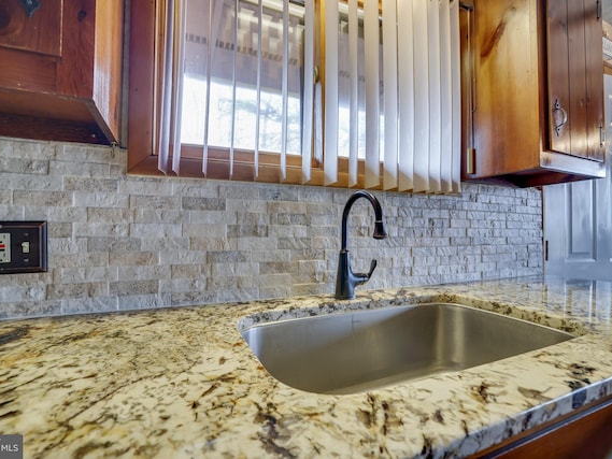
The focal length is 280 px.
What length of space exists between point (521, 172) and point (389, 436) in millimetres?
1230

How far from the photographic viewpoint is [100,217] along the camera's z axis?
0.72 metres

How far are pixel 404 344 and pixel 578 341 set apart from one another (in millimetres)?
462

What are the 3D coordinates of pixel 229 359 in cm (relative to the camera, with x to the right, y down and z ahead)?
(-13, 22, 47)

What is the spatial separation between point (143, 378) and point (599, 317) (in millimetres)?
1026

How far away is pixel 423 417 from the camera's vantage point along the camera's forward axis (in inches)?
12.8

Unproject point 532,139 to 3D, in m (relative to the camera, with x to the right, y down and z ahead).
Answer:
(0.82, -0.33, 1.06)

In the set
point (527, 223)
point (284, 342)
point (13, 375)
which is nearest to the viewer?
point (13, 375)

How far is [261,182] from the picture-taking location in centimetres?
90

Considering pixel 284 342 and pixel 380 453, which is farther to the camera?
pixel 284 342

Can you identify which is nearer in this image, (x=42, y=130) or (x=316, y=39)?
(x=42, y=130)

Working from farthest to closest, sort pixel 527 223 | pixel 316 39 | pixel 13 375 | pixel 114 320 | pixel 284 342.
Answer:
pixel 527 223 → pixel 316 39 → pixel 284 342 → pixel 114 320 → pixel 13 375

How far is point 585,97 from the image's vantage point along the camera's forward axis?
1.21m

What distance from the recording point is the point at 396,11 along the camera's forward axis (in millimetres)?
1056

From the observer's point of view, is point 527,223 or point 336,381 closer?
point 336,381

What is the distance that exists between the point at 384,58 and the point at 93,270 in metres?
1.16

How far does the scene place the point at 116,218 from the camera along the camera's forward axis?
0.74 meters

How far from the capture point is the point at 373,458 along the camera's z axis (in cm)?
27

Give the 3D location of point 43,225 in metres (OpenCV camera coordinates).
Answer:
(-0.65, -0.01, 0.66)

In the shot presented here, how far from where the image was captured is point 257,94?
84cm

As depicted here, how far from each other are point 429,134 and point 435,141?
3 centimetres

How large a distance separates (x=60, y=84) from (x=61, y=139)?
0.31 meters

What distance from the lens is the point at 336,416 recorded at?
0.32 metres
